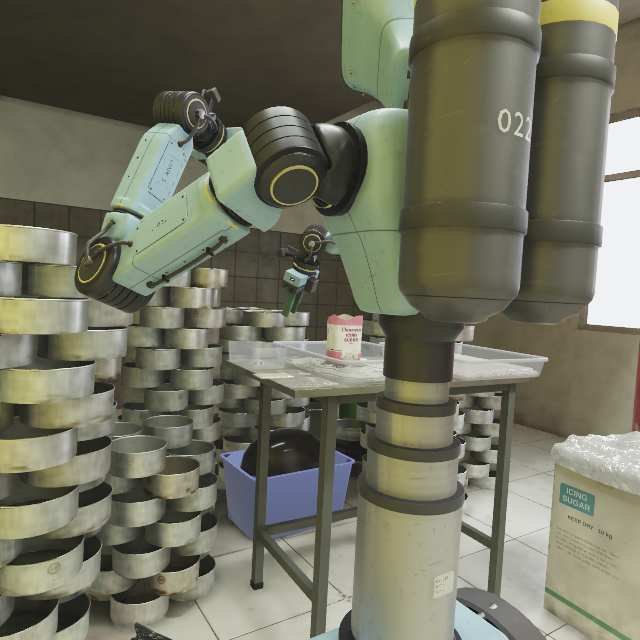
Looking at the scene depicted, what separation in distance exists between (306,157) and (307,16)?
5.787ft

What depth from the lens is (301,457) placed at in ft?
6.25

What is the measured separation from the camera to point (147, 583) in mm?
1377

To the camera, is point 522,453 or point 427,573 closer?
point 427,573

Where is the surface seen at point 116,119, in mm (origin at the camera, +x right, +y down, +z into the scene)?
(-1396, -1375, 3438)

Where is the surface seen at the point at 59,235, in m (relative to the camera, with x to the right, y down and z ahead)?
(-0.481, -0.156, 0.925)

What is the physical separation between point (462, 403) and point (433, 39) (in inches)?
81.60

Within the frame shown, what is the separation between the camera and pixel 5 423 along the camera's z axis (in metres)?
0.93

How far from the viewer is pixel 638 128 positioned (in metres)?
3.14

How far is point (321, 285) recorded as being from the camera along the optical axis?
446.4 cm

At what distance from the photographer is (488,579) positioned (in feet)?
5.01

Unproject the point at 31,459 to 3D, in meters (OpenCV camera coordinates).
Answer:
(-0.520, 0.251, 0.903)

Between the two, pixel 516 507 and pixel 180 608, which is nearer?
pixel 180 608

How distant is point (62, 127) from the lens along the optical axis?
3.28m

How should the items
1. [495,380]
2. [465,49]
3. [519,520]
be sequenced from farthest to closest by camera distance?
[519,520], [495,380], [465,49]

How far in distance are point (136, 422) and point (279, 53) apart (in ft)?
5.84

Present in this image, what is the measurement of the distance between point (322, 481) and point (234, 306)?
2.98 metres

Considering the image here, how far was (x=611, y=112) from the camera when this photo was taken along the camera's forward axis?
321.3 cm

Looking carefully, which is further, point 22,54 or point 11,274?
point 22,54

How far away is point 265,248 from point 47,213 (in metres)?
1.59

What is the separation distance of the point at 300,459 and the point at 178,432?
21.13 inches

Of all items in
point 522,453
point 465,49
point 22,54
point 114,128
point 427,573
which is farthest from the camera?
point 114,128

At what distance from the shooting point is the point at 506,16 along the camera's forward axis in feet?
1.69
